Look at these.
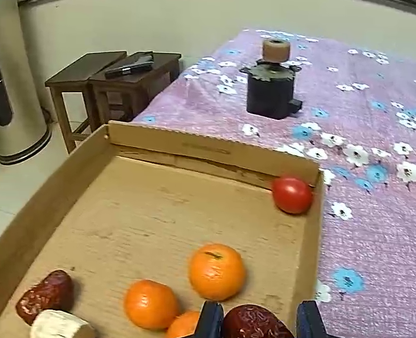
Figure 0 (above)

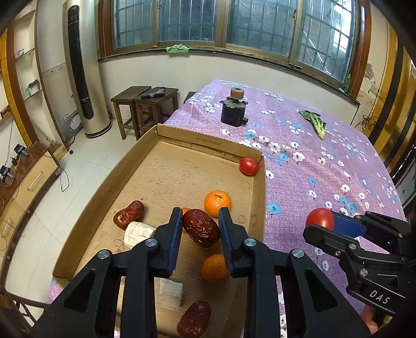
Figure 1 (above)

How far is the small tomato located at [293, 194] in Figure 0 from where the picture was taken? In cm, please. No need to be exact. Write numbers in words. Twenty-five centimetres.
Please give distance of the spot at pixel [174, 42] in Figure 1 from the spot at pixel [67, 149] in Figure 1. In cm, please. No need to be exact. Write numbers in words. One hundred sixty-five centimetres.
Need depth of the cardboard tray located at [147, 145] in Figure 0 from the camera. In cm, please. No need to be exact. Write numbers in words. Thirty centimetres.
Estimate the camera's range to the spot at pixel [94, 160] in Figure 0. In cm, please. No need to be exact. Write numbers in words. Thirty centimetres.
